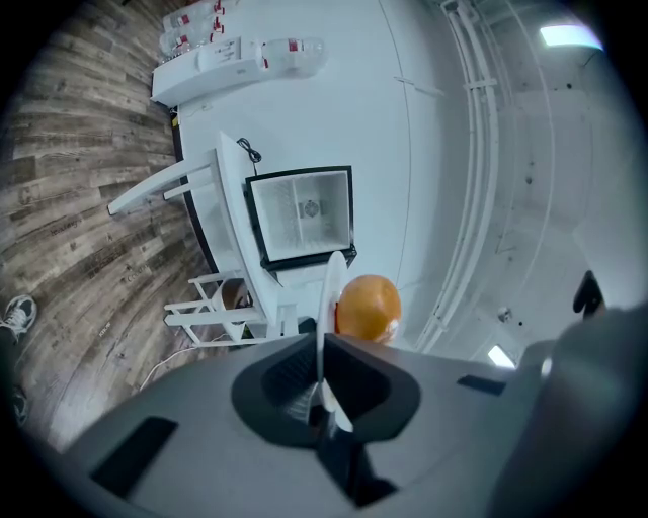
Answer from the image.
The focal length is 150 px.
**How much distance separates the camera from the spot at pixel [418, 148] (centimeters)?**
120.8 cm

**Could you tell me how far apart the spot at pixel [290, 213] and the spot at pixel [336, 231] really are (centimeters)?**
29.9 cm

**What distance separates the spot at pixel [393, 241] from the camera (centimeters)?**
164.6 cm

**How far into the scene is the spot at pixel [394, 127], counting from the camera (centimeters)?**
109.3 cm

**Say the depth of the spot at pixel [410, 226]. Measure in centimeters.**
159.9 cm

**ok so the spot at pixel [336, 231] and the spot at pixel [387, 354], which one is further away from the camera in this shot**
the spot at pixel [336, 231]

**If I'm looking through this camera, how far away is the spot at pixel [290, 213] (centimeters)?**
86.2 cm

